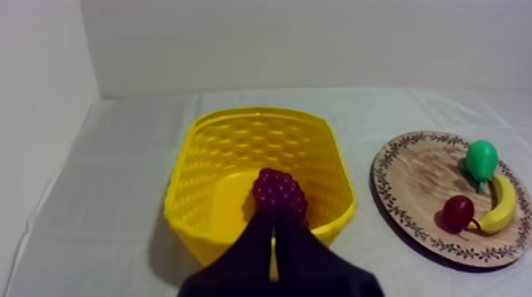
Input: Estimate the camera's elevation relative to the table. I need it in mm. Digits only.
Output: 334
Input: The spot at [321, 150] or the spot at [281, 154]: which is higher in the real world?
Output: spot at [321, 150]
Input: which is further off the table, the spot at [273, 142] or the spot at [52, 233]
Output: spot at [273, 142]
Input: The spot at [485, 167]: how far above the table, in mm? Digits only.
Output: 42
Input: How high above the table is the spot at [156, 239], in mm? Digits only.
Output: 0
